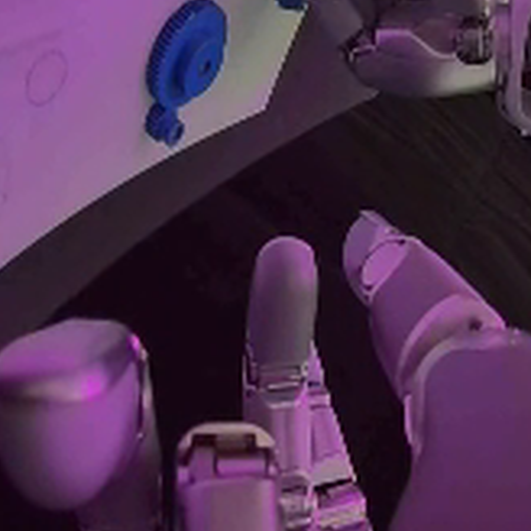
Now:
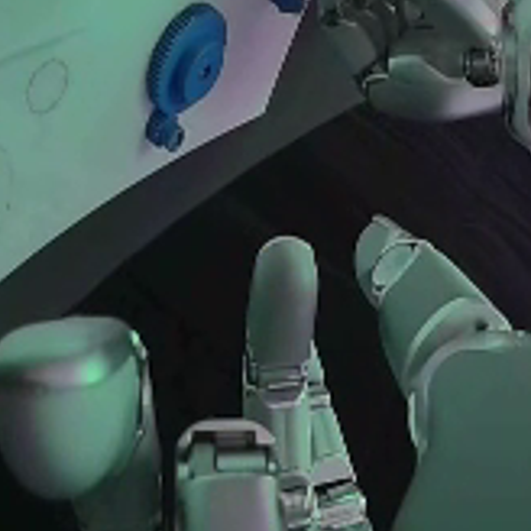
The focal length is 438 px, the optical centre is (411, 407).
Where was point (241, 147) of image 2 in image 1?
[241, 143]
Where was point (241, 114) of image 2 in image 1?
[241, 111]
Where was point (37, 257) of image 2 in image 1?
[34, 248]
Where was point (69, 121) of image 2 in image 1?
[68, 113]
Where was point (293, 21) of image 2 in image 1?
[295, 17]
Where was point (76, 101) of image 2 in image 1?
[75, 93]
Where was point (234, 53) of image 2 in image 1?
[235, 49]
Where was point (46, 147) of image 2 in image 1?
[45, 138]
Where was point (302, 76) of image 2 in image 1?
[304, 73]
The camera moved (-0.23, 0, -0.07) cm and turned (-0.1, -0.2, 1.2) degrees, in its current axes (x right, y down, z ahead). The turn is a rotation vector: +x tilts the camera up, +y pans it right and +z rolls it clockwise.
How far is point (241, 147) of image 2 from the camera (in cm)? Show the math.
Same point in image 1: (241, 143)
Lens distortion: too large to triangulate
Depth by eye ≈ 39.8 cm
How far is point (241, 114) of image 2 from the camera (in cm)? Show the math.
Same point in image 1: (241, 111)
Lens distortion: too large to triangulate
Depth by eye ≈ 33.9 cm
